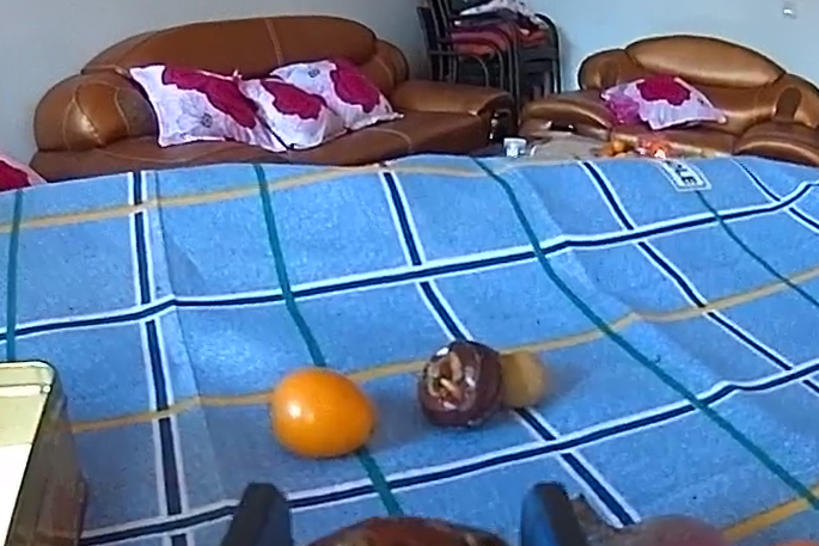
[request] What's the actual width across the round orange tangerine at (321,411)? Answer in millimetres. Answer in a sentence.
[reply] The round orange tangerine at (321,411) is approximately 41 millimeters in width.
